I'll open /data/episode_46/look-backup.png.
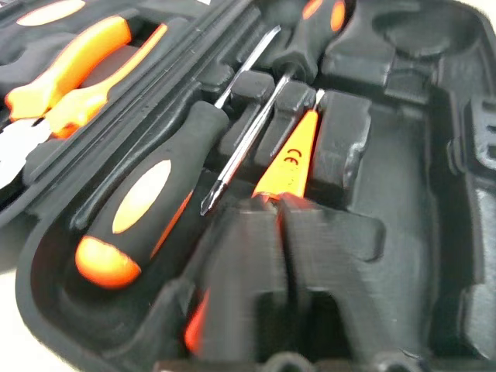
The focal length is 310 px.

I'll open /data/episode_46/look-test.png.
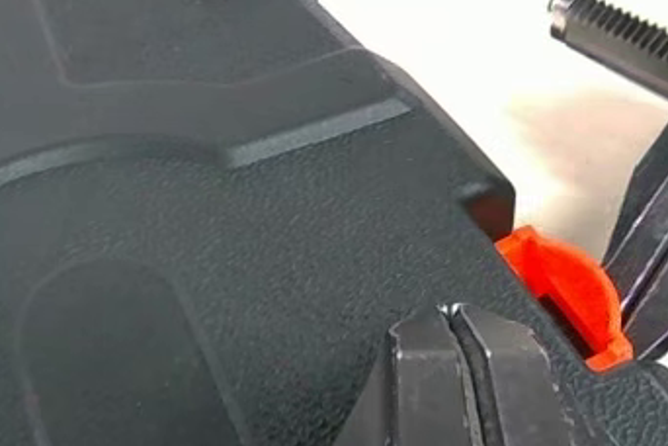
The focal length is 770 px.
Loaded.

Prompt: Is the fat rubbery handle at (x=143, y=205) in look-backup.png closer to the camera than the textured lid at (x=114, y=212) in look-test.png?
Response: Yes.

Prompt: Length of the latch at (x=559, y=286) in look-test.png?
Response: Roughly 2.7 cm.

